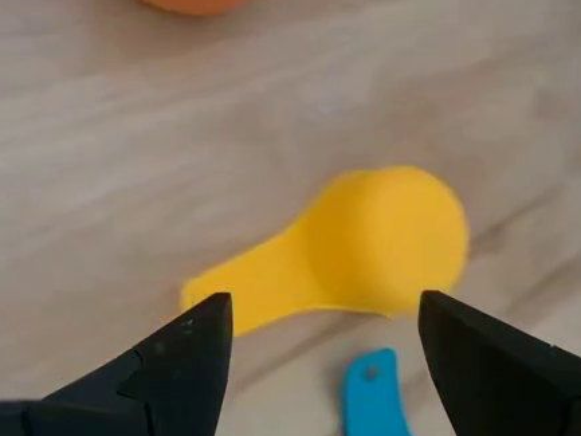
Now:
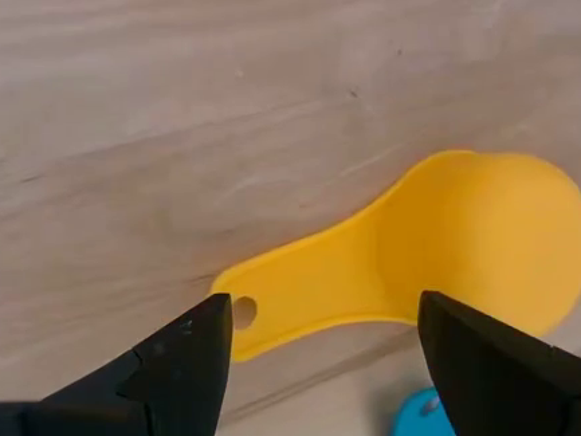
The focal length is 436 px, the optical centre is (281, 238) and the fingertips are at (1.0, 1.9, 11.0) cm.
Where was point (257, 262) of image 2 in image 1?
[215, 272]
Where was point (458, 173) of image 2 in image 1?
[353, 186]
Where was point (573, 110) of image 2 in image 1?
[443, 131]
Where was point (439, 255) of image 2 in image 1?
[353, 251]
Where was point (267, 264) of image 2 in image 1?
[224, 273]
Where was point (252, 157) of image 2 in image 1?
[201, 195]
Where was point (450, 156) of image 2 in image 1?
[350, 176]
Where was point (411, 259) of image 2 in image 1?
[335, 258]
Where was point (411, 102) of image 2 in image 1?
[317, 141]
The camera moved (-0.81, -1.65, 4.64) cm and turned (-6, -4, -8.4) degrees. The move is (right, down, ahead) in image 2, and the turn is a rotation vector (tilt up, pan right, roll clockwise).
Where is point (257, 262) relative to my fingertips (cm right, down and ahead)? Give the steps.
Match in image 1: (215, 272)
Lens distortion: small
Corrected for the turn = (215, 272) rotated by (6, 4, 8.4) degrees = (245, 219)
Disparity in y = 219 − 262 = -43 px
Pixels from centre = 219 − 238 = -19 px
Depth = (focal length × move down − pixels from centre × move ahead) ÷ disparity = (436 × (-1.65) − (-19) × 4.64) ÷ (-43) = (-719.4 − (-88.16)) ÷ (-43) = -631.24 ÷ (-43) = 14.7 cm
Right of the camera = (x − centre x) × depth ÷ focal length = (257 − 281) × 14.7 ÷ 436 = -0.8 cm
Down from the camera = (y − centre y) × depth ÷ focal length = (262 − 238) × 14.7 ÷ 436 = 0.8 cm
Offset = (right, down, depth) − fingertips = (-0.8, 0.8, 14.7) − (1.0, 1.9, 11.0) = (-1.8, -1.1, 3.7) cm
If I closed now, would that point be between the fingertips? no
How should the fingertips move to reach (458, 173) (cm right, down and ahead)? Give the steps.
Match in image 1: (353, 186)
Lens distortion: small
Corrected for the turn = (353, 186) rotated by (6, 4, 8.4) degrees = (397, 152)
Disparity in x = 397 − 458 = -61 px
Pixels from centre = 397 − 281 = 116 px
Depth = (focal length × move right − pixels from centre × move ahead) ÷ disparity = (436 × (-0.81) − 116 × 4.64) ÷ (-61) = (-353.16 − 538.24) ÷ (-61) = -891.4 ÷ (-61) = 14.6 cm
Right of the camera = (x − centre x) × depth ÷ focal length = (458 − 281) × 14.6 ÷ 436 = 5.9 cm
Down from the camera = (y − centre y) × depth ÷ focal length = (173 − 238) × 14.6 ÷ 436 = -2.2 cm
Offset = (right, down, depth) − fingertips = (5.9, -2.2, 14.6) − (1.0, 1.9, 11.0) = (4.9, -4.1, 3.6) cm
If I closed now, would that point be between the fingertips? no
